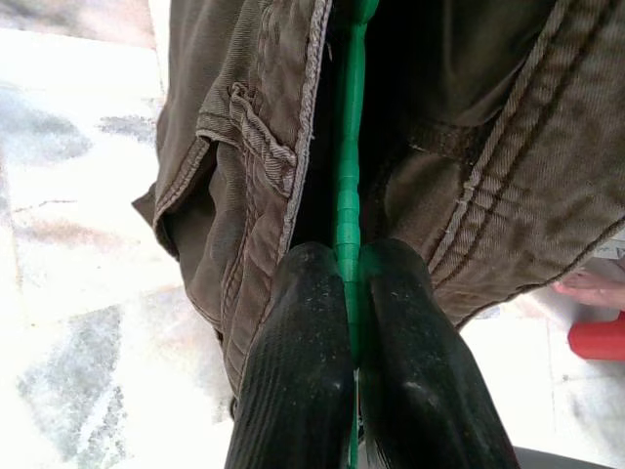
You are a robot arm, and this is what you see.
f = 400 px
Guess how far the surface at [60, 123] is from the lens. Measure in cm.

71.1 cm

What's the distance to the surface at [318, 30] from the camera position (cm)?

8.4 cm

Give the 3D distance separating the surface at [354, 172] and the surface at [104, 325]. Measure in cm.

67.5 cm

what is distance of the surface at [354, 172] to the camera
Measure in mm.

107 mm

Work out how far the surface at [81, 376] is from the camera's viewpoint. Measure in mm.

622 mm

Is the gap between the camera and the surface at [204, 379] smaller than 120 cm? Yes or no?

yes

